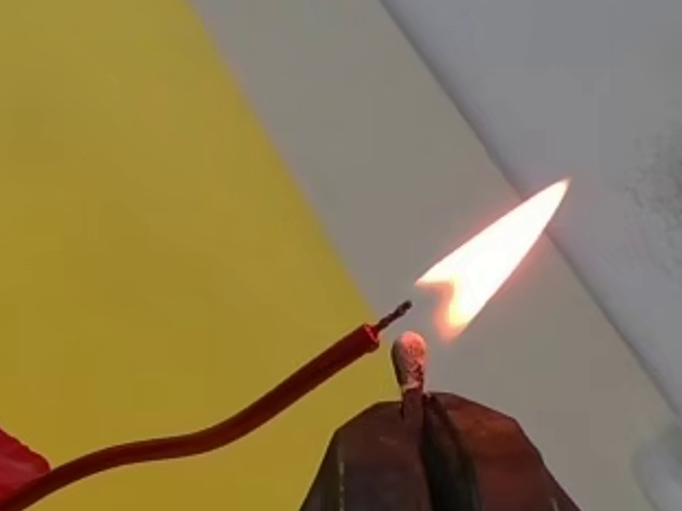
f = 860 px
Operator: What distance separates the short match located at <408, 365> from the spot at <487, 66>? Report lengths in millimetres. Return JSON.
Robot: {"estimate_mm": 664}
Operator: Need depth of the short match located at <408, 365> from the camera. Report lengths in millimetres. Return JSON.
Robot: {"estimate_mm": 108}
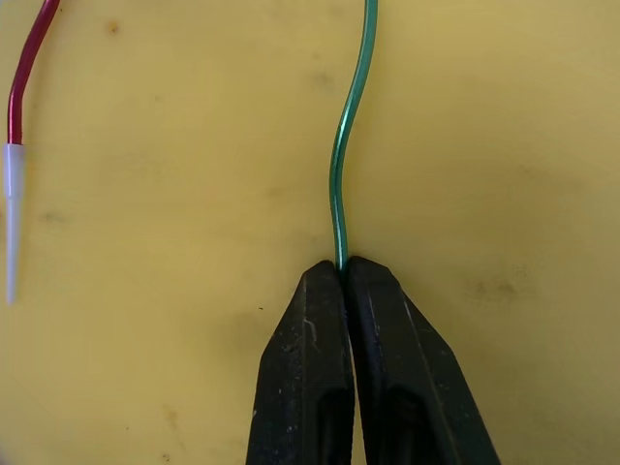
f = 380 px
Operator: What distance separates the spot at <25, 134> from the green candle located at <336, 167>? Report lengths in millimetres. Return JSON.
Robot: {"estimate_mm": 97}
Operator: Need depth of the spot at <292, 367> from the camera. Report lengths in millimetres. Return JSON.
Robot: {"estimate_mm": 63}
